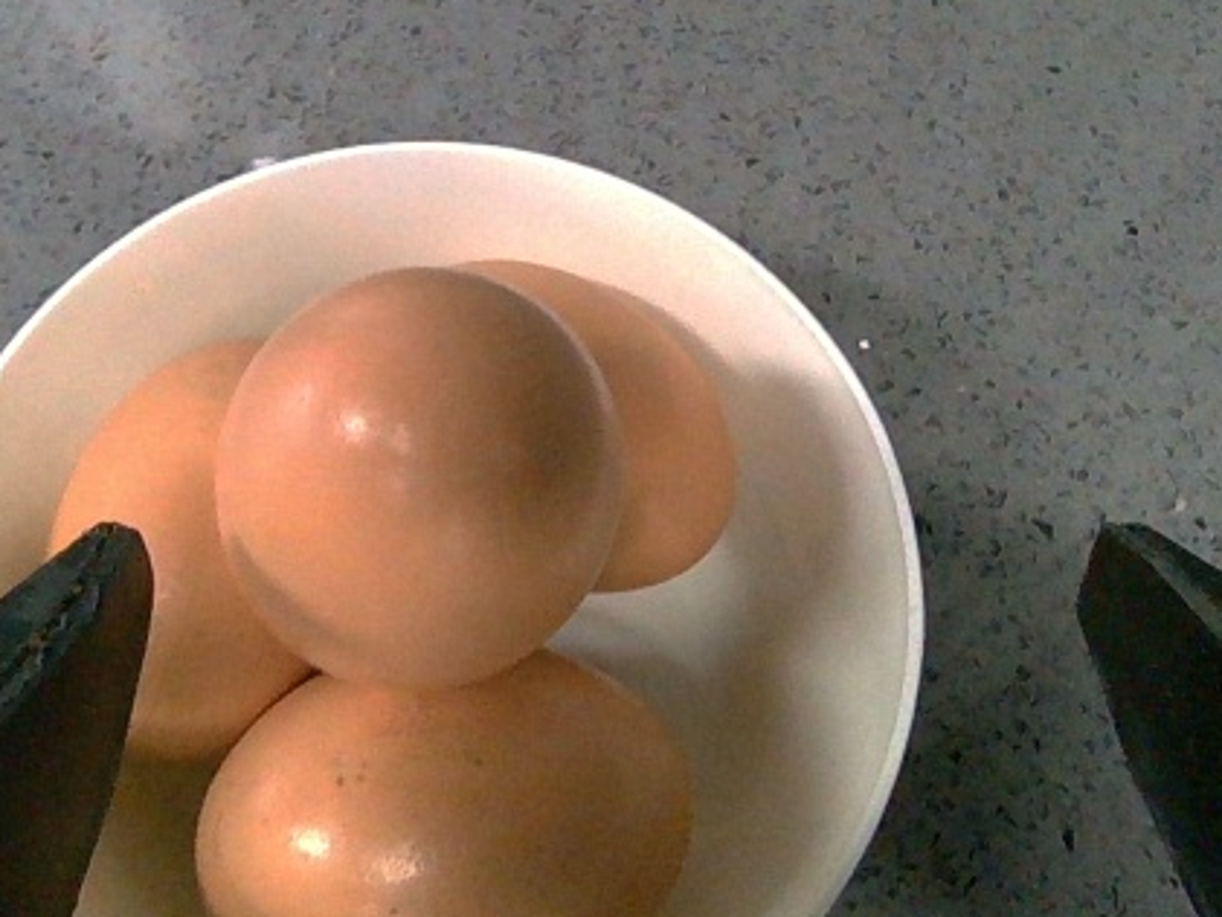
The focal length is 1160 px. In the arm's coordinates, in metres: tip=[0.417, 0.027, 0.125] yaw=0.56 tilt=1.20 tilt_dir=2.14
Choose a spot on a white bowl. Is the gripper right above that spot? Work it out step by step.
White bowl: pixel (776, 654)
Going straight down, the gripper lands at: (569, 703)
Gap right in the picture ≈ 0.028 m
Gap up in the picture ≈ 0.012 m
Picture right, in the arm's axes = (cos(yaw), sin(yaw)) = (cos(0.56), sin(0.56)) = (0.847, 0.531)
Picture up, in the arm's axes = (-sin(yaw), cos(yaw)) = (-0.531, 0.847)
Move = gap right × picture right + gap up × picture up = 0.028 × (0.847, 0.531) + 0.012 × (-0.531, 0.847) = (0.017, 0.025) m
Target = tip + move = (0.417, 0.027) + (0.017, 0.025) = (0.434, 0.052) m
Length of the move = √(0.017² + 0.025²) = 0.030 m
Lined up (within 0.02 m)? 0.030 ≥ 0.02, so no
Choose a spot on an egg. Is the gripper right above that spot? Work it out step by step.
Egg: pixel (491, 828)
Going straight down, the gripper lands at: (569, 703)
Gap right in the picture ≈ -0.008 m
Gap up in the picture ≈ -0.014 m
Picture right, in the arm's axes = (cos(yaw), sin(yaw)) = (cos(0.56), sin(0.56)) = (0.847, 0.531)
Picture up, in the arm's axes = (-sin(yaw), cos(yaw)) = (-0.531, 0.847)
Move = gap right × picture right + gap up × picture up = -0.008 × (0.847, 0.531) + (-0.014) × (-0.531, 0.847) = (0.001, -0.016) m
Target = tip + move = (0.417, 0.027) + (0.001, -0.016) = (0.418, 0.011) m
Length of the move = √(0.001² + (-0.016)²) = 0.016 m
Lined up (within 0.02 m)? 0.016 < 0.02, so yes
